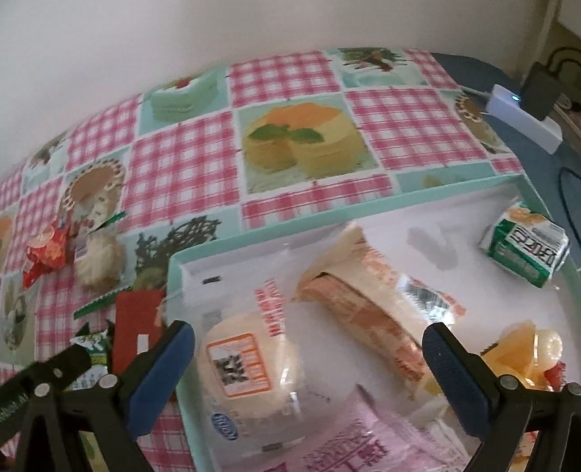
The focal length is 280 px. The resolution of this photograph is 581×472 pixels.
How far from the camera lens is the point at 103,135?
0.274 metres

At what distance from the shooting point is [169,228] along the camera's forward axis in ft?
0.691

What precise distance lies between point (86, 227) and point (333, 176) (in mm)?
246

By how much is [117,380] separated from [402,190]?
21.7cm

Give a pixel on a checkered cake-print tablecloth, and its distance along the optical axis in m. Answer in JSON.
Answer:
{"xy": [176, 160], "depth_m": 0.246}

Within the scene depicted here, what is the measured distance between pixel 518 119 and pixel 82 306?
1.680 feet

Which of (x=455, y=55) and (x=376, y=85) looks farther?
(x=455, y=55)

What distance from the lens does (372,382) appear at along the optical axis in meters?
0.141

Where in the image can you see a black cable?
(580, 243)

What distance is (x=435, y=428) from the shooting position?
0.105 metres

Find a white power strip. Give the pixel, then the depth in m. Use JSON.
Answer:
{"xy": [525, 118], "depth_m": 0.222}

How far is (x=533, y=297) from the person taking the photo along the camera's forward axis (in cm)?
14.7

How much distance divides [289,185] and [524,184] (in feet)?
0.678

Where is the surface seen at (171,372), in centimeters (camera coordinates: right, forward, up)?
(-4.3, 8.2, -4.8)

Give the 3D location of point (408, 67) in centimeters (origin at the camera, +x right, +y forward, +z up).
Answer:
(15.0, 28.6, 22.2)

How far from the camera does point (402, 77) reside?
0.913 ft

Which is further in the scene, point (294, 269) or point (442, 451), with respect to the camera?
point (294, 269)

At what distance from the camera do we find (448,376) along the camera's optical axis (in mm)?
74

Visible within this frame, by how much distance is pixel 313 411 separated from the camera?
120 mm
